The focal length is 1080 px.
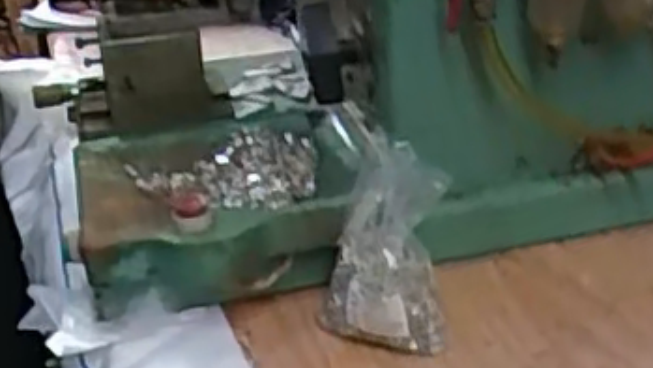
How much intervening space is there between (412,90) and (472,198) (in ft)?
0.303

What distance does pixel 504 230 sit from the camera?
0.718 meters

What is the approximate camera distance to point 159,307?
653 mm

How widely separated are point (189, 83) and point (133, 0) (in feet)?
0.252

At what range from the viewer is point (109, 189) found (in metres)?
0.706

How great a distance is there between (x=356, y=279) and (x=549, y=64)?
0.179 m

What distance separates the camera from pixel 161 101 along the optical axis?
0.826 metres

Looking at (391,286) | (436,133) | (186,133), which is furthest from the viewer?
(186,133)

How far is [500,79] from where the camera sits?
2.188ft

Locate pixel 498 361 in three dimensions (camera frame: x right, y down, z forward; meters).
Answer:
(0.098, 0.100, 0.618)

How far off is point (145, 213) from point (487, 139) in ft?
0.734

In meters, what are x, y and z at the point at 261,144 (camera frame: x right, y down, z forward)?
(-0.045, -0.027, 0.741)

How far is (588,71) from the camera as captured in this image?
680 mm

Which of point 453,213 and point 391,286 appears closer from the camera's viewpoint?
point 391,286

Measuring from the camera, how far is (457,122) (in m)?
0.674

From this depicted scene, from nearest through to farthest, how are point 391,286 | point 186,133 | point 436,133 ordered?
point 391,286 < point 436,133 < point 186,133

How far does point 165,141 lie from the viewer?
746 mm

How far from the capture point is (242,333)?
2.177ft

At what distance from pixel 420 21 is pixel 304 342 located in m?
0.204

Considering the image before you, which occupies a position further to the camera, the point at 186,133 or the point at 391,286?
the point at 186,133

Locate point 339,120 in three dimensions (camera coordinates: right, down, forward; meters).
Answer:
(0.009, -0.045, 0.752)

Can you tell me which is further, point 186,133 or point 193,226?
point 186,133

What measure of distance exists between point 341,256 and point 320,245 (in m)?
0.017
